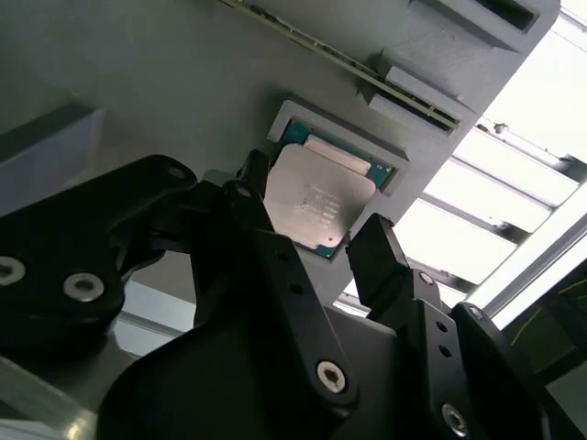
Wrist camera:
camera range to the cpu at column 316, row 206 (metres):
0.157
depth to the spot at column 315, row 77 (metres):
0.143
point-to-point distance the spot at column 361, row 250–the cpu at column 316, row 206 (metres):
0.028
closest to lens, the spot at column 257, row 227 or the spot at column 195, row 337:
spot at column 195, row 337
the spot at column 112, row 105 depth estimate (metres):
0.153
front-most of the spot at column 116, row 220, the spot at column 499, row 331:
spot at column 116, row 220
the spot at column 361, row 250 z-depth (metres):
0.145
